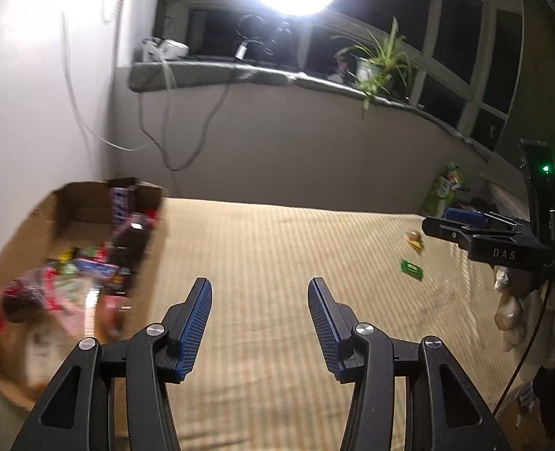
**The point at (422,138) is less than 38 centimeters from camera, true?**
nope

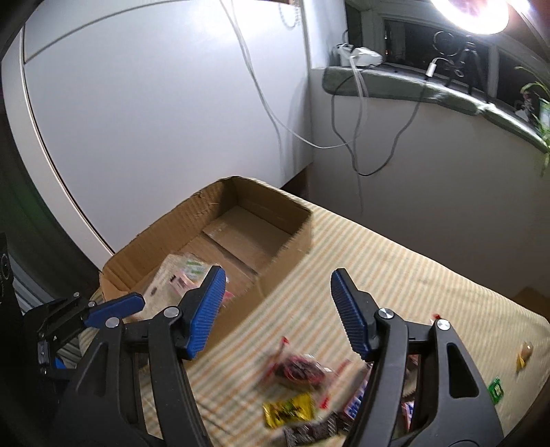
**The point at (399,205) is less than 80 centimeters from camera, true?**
yep

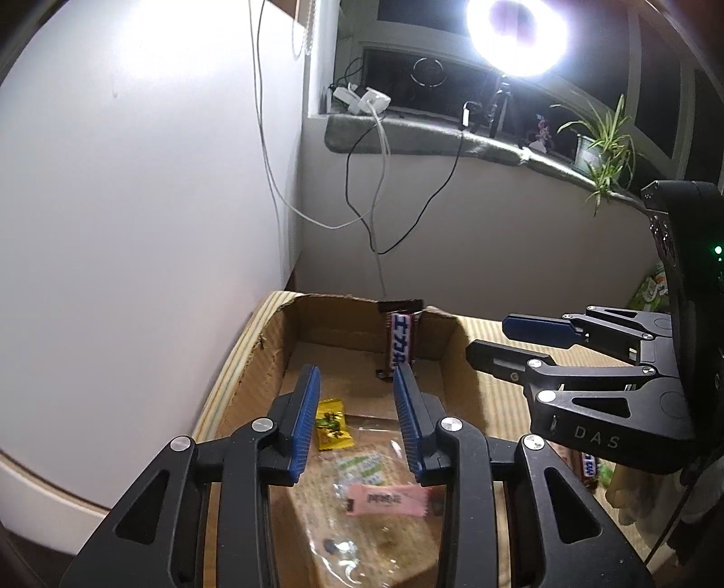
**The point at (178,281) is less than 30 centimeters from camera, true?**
yep

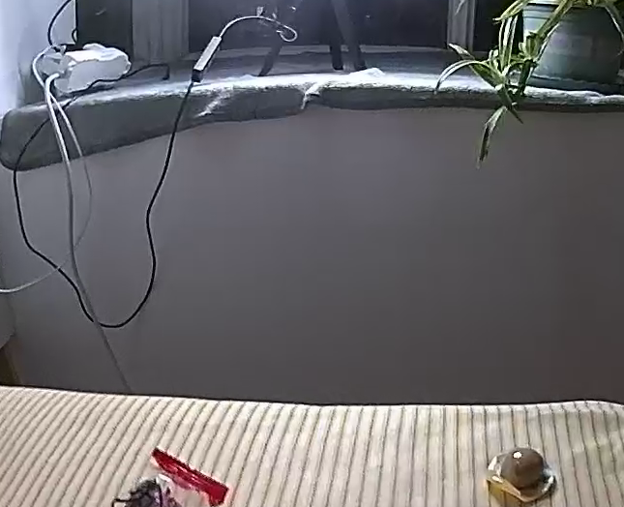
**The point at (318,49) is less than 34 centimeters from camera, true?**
nope

